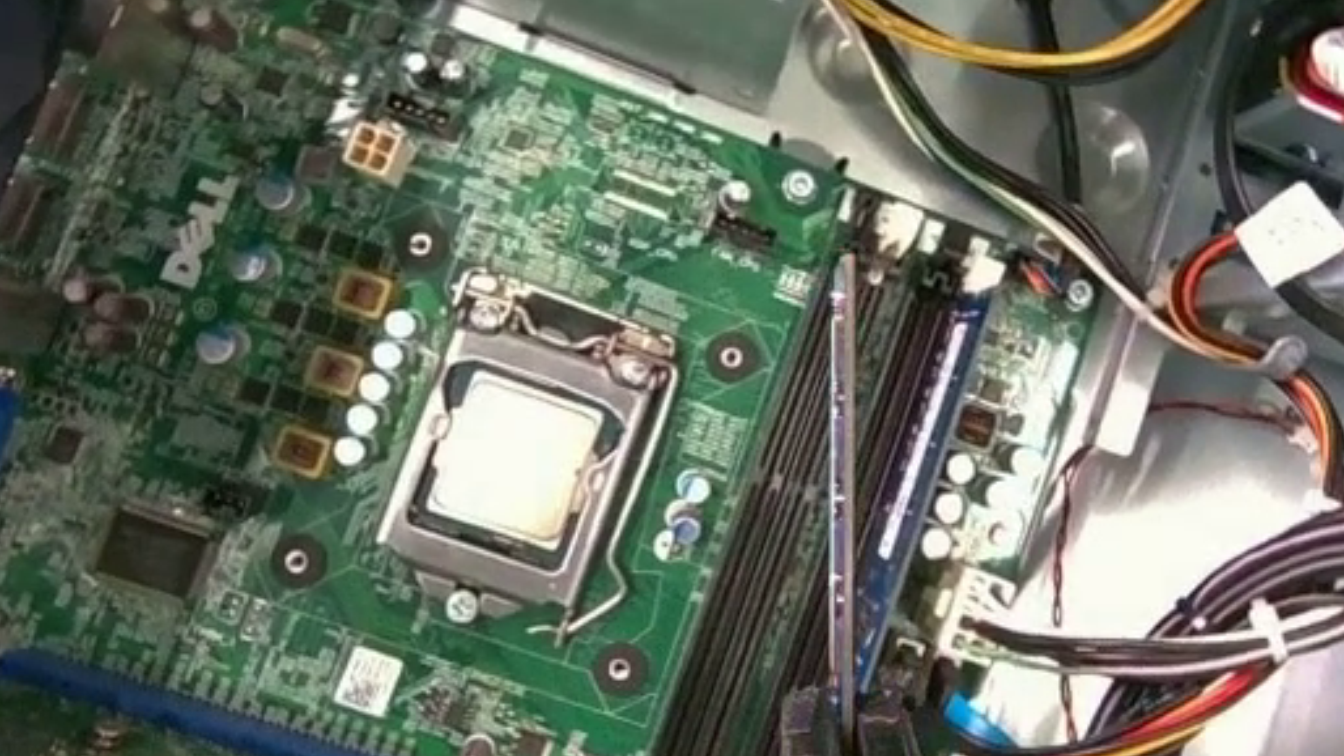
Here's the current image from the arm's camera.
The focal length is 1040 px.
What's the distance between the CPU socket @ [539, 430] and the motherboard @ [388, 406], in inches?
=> I'd say 1.4 in.
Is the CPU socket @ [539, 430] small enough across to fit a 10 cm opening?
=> yes
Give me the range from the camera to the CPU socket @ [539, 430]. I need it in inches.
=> Estimated at 9.1 in.
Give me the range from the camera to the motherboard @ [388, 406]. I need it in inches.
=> The motherboard @ [388, 406] sits about 9.1 in away.
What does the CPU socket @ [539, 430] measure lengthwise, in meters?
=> Roughly 0.071 m at its longest.
